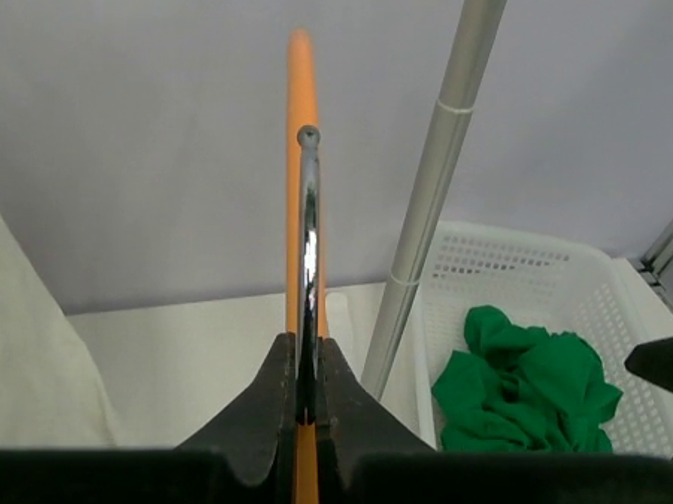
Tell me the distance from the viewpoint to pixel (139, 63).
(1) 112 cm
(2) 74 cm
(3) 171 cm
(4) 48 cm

4

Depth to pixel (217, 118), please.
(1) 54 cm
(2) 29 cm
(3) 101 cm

1

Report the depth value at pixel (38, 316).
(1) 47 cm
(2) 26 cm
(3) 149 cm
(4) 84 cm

1

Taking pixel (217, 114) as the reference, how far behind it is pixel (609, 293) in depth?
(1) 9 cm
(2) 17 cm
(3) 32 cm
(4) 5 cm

2

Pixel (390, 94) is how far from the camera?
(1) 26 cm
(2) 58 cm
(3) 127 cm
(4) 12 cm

2

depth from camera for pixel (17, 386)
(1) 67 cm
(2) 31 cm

2

